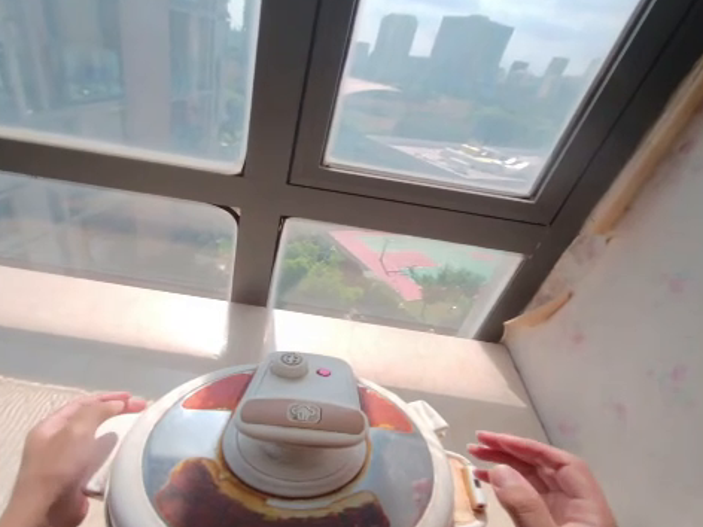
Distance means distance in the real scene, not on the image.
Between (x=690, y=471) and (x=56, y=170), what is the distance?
174.5 centimetres

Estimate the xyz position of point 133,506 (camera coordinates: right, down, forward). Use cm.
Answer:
(-13.9, 20.6, 26.9)

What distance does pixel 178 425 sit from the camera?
13.20 inches

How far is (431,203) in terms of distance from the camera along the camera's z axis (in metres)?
0.796

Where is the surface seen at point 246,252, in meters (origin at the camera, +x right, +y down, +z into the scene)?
(-0.197, -0.025, 0.867)

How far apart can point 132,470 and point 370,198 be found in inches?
24.93

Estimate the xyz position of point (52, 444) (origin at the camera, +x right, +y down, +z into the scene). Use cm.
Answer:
(-21.2, 17.0, 30.1)

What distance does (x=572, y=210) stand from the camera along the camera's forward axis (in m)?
0.794

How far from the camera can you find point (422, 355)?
85.2 centimetres

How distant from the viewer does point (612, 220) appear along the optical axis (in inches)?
27.26

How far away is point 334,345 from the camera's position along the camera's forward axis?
841 mm

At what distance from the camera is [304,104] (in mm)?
720

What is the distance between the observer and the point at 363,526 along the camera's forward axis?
27.7 centimetres

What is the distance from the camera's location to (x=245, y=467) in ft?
0.971

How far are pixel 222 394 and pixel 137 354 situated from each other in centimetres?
38.4

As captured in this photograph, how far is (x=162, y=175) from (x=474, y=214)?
56.8 cm
